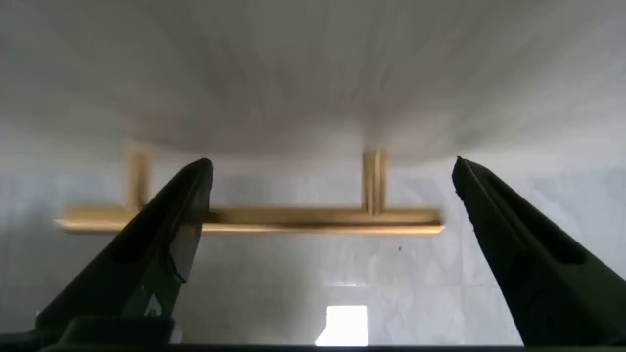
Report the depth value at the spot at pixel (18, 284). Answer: 20.6 inches
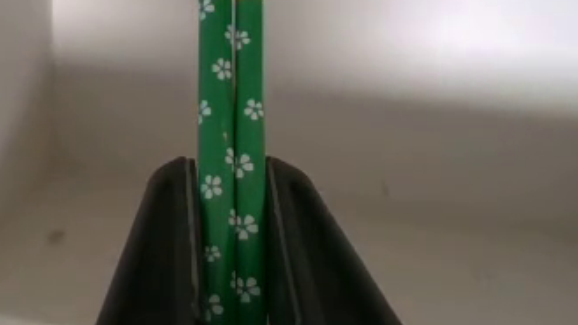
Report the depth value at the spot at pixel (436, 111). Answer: 11.8 inches
